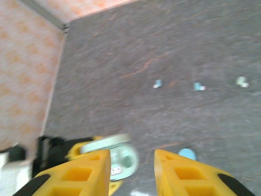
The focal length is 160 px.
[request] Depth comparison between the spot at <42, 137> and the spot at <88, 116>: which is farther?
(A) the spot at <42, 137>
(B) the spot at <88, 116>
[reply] (B) the spot at <88, 116>
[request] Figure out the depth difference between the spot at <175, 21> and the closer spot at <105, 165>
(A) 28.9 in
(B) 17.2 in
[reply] (B) 17.2 in
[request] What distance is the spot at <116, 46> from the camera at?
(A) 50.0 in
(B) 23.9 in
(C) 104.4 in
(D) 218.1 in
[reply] (B) 23.9 in
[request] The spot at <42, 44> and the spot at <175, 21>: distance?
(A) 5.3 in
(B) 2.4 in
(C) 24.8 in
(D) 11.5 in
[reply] (C) 24.8 in
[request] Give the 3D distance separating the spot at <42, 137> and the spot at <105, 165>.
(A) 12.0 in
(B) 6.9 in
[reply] (B) 6.9 in
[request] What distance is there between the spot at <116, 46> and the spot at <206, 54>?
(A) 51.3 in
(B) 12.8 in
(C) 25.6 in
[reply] (B) 12.8 in
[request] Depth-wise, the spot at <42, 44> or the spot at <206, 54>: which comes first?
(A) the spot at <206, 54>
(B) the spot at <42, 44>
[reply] (A) the spot at <206, 54>
